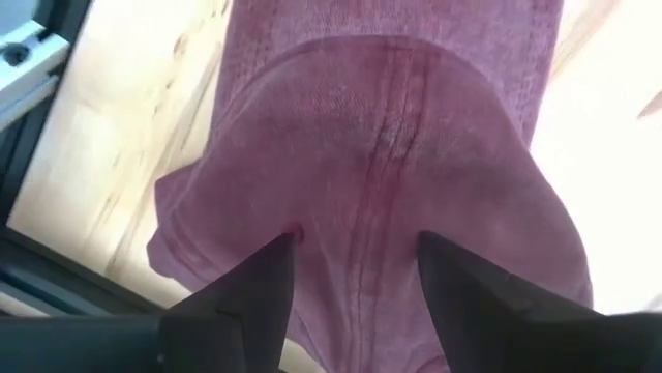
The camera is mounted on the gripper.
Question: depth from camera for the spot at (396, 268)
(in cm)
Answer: 11.3cm

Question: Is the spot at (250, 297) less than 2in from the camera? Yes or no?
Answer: No

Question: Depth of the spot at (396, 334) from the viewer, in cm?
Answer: 11.7cm

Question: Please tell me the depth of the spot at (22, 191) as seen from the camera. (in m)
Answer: 0.181m

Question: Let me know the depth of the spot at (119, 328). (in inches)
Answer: 1.3in

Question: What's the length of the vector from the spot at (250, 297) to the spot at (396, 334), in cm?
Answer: 7.3cm

